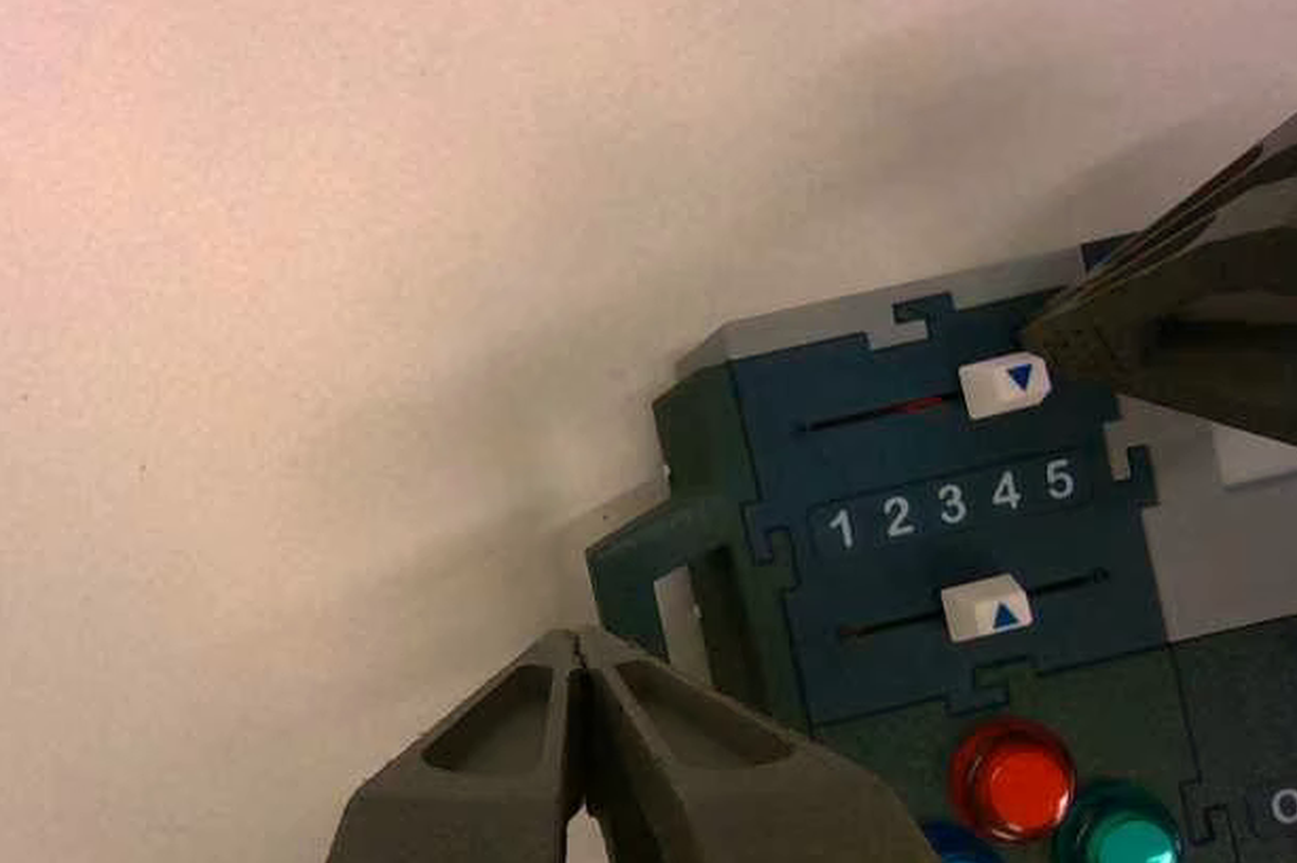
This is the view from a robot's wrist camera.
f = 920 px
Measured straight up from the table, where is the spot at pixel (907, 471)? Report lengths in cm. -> 8.6
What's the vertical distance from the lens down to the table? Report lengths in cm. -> 32.7
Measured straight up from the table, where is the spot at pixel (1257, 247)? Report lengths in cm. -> 16.1
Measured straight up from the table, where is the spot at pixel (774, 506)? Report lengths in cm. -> 8.6
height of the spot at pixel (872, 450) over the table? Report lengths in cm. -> 8.6
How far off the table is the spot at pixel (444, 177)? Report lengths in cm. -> 0.0
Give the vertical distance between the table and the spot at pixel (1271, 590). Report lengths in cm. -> 8.5
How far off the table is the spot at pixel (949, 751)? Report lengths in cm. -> 8.6
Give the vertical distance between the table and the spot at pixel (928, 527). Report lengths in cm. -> 8.6
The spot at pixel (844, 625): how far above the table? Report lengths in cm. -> 8.6
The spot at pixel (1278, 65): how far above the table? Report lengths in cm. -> 0.0
